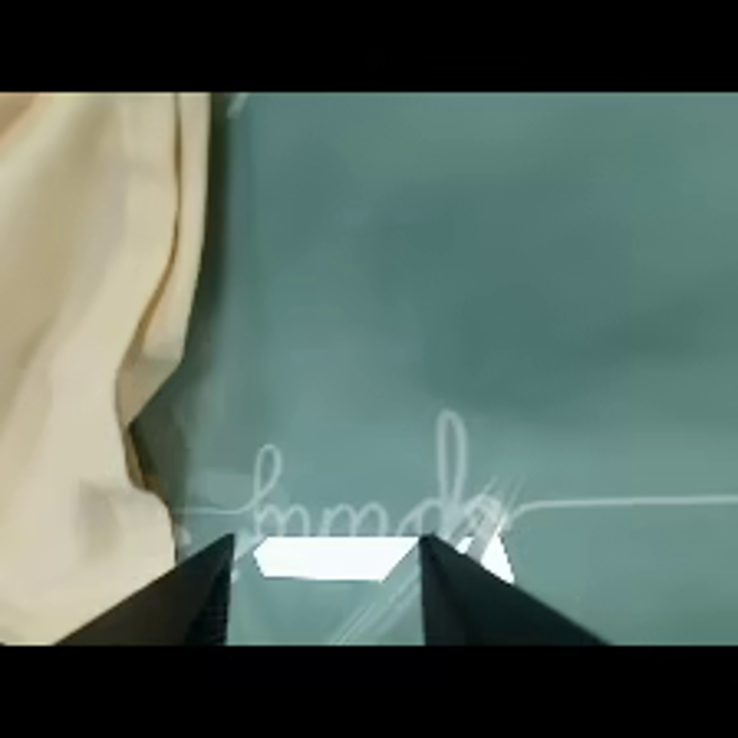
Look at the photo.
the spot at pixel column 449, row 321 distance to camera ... 0.189m
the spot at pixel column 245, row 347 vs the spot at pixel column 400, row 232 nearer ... the spot at pixel column 400, row 232
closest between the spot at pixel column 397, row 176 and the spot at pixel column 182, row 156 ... the spot at pixel column 397, row 176
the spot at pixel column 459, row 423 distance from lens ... 0.201m
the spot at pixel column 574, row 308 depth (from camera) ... 0.169m
